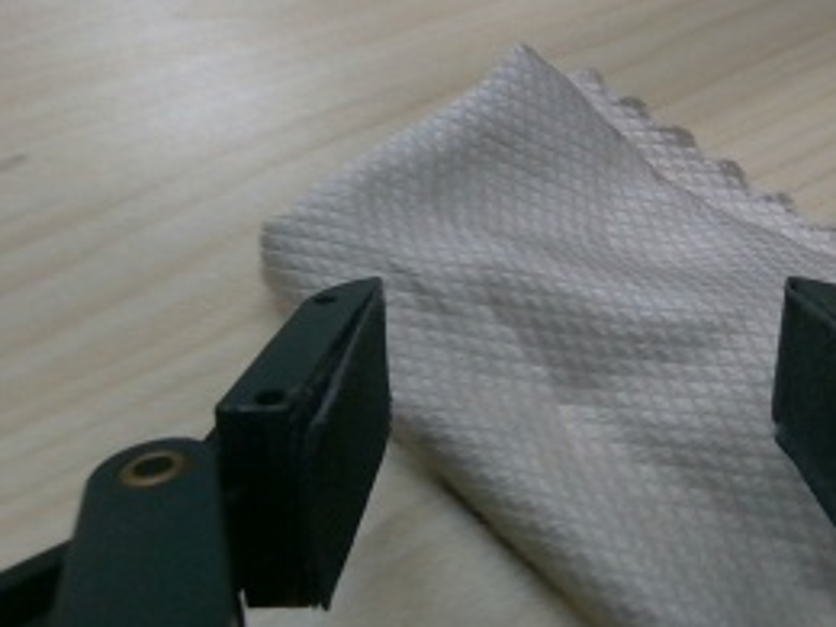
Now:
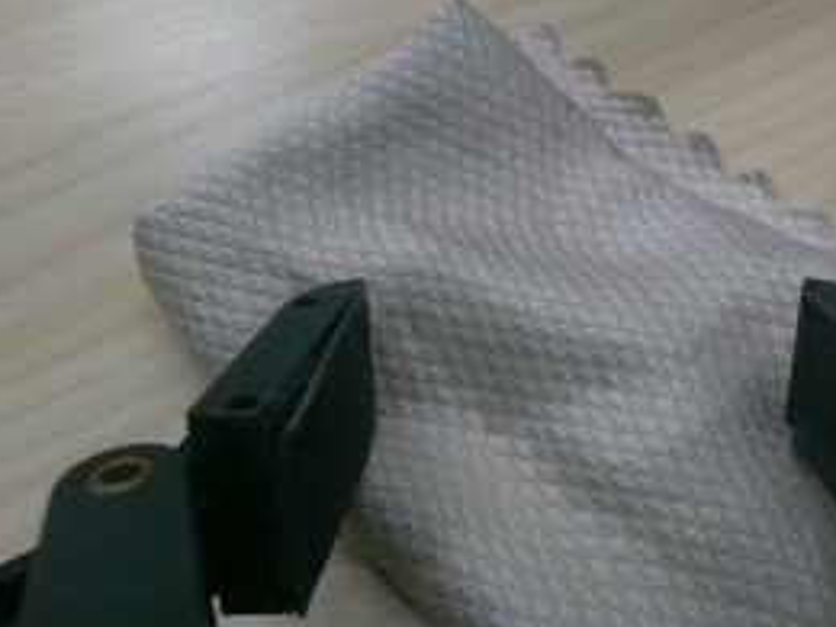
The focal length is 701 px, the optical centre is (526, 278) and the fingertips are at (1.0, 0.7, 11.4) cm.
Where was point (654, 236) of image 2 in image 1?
[692, 247]
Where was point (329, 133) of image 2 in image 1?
[421, 156]
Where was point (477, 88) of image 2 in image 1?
[542, 121]
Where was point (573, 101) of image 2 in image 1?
[621, 133]
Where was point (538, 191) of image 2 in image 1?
[593, 208]
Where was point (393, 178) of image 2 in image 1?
[472, 195]
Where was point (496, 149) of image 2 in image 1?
[558, 172]
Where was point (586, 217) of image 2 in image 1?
[634, 230]
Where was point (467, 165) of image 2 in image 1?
[533, 185]
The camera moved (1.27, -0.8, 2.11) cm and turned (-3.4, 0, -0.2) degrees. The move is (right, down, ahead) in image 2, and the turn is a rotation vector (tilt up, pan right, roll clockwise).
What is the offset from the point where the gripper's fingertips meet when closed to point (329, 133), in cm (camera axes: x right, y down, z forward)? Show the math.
In image 1: (421, 156)
Lens distortion: small
Corrected for the turn = (421, 156) rotated by (3.4, 0, 0.2) degrees = (420, 112)
Parallax in x = 420 - 329 = 91 px
Pixels from centre = 420 - 526 = -106 px
Depth = (focal length * move right - pixels from centre * move ahead) / parallax = (701 * 1.27 - (-106) * 2.11) / 91 = (890.27 - (-223.66)) / 91 = 1113.93 / 91 = 12.2 cm
Right of the camera = (x - centre x) * depth / focal length = (329 - 526) * 12.2 / 701 = -3.4 cm
Down from the camera = (y - centre y) * depth / focal length = (133 - 278) * 12.2 / 701 = -2.5 cm
From the fingertips = (right, down, depth) - fingertips = (-3.4, -2.5, 12.2) - (1.0, 0.7, 11.4) = (-4.4, -3.2, 0.8) cm
Between the fingers? no
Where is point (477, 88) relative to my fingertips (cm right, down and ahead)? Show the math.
In image 1: (542, 121)
Lens distortion: small
Corrected for the turn = (542, 121) rotated by (3.4, 0, 0.2) degrees = (543, 77)
Parallax in x = 543 - 477 = 66 px
Pixels from centre = 543 - 526 = 17 px
Depth = (focal length * move right - pixels from centre * move ahead) / parallax = (701 * 1.27 - 17 * 2.11) / 66 = (890.27 - 35.87) / 66 = 854.4 / 66 = 12.9 cm
Right of the camera = (x - centre x) * depth / focal length = (477 - 526) * 12.9 / 701 = -0.9 cm
Down from the camera = (y - centre y) * depth / focal length = (88 - 278) * 12.9 / 701 = -3.5 cm
From the fingertips = (right, down, depth) - fingertips = (-0.9, -3.5, 12.9) - (1.0, 0.7, 11.4) = (-1.9, -4.2, 1.5) cm
Between the fingers? no
